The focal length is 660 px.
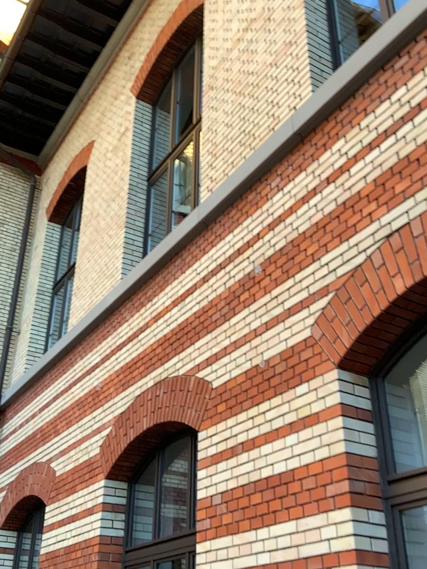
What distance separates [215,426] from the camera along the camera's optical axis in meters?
4.81

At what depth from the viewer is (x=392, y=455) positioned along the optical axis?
3793 mm

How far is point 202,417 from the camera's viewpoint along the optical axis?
16.2 feet

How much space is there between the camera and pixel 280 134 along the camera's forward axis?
491cm

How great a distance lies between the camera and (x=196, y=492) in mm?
4755

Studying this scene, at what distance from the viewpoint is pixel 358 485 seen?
11.7ft

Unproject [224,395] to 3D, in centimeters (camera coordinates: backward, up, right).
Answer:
(-484, -82, 8)

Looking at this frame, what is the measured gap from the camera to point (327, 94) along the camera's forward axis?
15.0 ft

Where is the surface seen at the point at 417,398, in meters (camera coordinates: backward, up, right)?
(-4.08, -0.71, 1.26)

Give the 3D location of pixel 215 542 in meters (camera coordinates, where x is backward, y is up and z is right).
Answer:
(-4.43, -1.74, 0.01)

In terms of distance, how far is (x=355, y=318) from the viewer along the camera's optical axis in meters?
3.86

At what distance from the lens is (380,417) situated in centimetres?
373

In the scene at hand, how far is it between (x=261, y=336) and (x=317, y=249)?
75 centimetres

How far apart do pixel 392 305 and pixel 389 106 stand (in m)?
1.33
